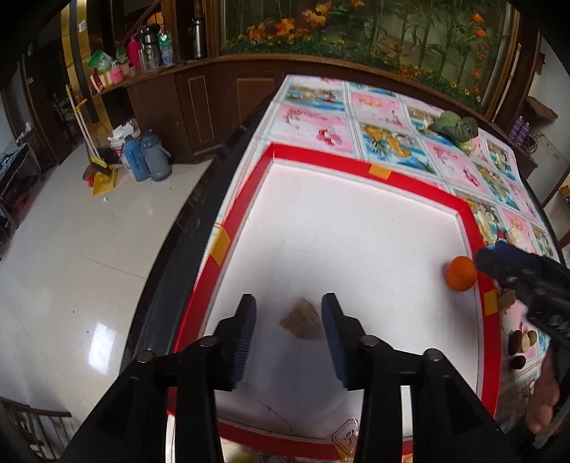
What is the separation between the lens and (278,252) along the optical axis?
18.0 cm

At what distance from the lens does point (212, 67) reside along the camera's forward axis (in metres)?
0.910

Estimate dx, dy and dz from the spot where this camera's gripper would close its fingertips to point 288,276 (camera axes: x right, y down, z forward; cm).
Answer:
(0.0, -0.9, 3.9)

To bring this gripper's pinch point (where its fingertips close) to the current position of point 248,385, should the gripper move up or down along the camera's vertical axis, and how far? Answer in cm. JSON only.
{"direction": "down", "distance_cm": 6.1}

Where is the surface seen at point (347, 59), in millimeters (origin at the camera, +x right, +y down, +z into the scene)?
(325, -1017, 859)

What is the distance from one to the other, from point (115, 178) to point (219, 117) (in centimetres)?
99.4

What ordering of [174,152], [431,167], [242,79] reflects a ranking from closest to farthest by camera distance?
1. [431,167]
2. [242,79]
3. [174,152]

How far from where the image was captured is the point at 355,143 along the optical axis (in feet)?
0.977

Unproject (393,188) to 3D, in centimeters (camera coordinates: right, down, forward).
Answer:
(12.3, -6.3, 23.0)

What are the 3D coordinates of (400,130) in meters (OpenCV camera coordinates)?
(0.222, -0.222, 0.350)

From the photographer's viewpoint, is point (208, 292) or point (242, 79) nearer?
point (208, 292)

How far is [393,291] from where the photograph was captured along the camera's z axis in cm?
16.6

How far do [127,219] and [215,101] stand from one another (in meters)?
0.935

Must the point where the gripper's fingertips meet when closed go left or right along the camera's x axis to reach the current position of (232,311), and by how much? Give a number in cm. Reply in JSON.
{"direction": "left", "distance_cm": 4.1}

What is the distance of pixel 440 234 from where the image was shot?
0.673 ft

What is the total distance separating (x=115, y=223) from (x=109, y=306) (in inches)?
22.45

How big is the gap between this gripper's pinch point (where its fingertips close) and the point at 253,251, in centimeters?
6.3

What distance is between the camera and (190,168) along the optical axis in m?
1.368

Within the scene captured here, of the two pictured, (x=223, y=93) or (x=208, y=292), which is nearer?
(x=208, y=292)

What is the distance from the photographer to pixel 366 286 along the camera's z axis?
16.7cm

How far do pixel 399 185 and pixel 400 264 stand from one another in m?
0.101

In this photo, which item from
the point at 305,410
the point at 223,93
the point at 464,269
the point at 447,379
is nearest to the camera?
the point at 447,379

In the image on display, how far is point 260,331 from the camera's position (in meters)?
0.145

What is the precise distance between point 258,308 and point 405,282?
0.126 m

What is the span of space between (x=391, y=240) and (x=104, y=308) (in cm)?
127.0

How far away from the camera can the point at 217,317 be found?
148mm

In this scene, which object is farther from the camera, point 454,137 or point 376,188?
point 454,137
